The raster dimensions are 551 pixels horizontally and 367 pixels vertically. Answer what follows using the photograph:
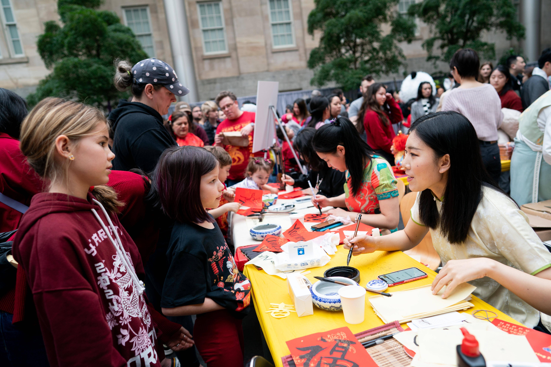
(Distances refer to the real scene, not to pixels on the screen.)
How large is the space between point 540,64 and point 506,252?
399cm

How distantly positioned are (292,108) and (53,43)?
7935 millimetres

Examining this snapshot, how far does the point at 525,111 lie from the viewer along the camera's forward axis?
263cm

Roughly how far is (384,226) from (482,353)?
54.9 inches

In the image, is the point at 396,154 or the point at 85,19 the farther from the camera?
the point at 85,19

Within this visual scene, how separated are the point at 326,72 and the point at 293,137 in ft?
26.3

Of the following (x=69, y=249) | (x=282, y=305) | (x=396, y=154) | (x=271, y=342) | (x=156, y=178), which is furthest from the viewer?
(x=396, y=154)

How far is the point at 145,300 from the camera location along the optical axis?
1561 mm

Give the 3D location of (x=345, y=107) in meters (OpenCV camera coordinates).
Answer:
(2.15, -2.33, 9.89)

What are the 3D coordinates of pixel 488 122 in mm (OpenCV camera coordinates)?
(2159, -621, 3288)

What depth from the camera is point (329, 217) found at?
235cm

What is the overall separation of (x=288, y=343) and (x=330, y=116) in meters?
4.11

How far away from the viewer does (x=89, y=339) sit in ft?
3.11

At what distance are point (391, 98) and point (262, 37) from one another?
424 inches

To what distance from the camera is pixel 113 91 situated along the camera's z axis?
10.6 meters

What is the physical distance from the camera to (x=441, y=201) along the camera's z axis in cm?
155

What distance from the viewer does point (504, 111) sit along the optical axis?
3699 millimetres

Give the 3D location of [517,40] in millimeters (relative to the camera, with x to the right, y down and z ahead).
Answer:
(11274, -6681, 15108)

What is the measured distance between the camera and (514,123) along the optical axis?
3.62 metres

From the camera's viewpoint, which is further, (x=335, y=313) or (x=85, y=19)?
(x=85, y=19)

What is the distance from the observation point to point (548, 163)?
8.57 feet

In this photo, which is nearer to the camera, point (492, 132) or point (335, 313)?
point (335, 313)

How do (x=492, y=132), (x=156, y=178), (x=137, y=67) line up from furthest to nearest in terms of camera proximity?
1. (x=492, y=132)
2. (x=137, y=67)
3. (x=156, y=178)
